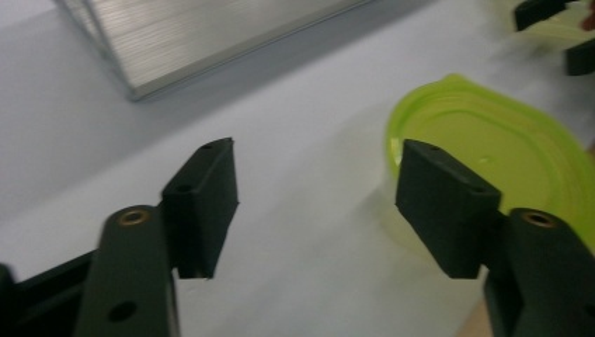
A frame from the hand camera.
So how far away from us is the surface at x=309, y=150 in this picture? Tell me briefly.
The surface at x=309, y=150 is at a depth of 0.217 meters.
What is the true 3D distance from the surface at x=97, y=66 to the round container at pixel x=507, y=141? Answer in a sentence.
As the crow flies, the surface at x=97, y=66 to the round container at pixel x=507, y=141 is 0.293 meters.
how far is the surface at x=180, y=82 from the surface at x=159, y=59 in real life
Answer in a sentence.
The distance separating the surface at x=159, y=59 and the surface at x=180, y=82 is roughly 0.022 meters.
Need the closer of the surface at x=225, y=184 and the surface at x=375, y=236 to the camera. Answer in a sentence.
The nearer to the camera, of the surface at x=225, y=184 and the surface at x=375, y=236, is the surface at x=225, y=184.
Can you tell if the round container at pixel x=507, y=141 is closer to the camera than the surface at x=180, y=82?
yes
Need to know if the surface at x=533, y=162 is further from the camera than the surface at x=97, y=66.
no
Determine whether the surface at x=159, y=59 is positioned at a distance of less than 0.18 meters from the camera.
no
